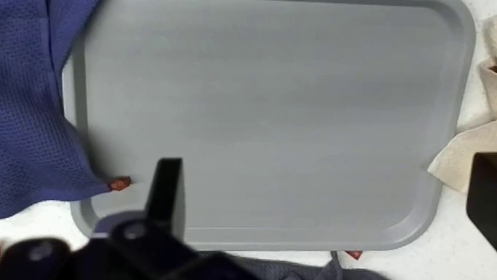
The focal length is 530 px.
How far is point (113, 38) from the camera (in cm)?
52.4
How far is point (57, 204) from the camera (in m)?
0.592
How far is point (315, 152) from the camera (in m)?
0.588
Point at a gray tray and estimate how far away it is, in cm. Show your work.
Location: (278, 81)
Endpoints: (65, 107), (454, 125)
Size in pixels = sqrt((454 - 65)**2 + (125 - 107)**2) = 389 px
Physical size ~ 41.0 cm
Distance from the camera = focal length * physical size / size in pixels = 530 * 41.0 / 389 = 55.9 cm
